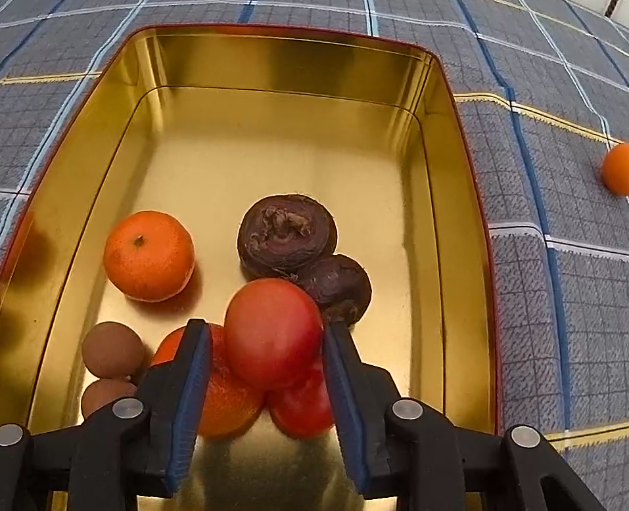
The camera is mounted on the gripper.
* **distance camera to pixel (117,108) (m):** 0.189
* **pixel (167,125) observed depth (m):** 0.215
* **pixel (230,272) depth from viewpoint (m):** 0.180
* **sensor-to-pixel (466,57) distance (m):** 0.282
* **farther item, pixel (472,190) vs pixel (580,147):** pixel (580,147)
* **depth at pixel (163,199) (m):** 0.193
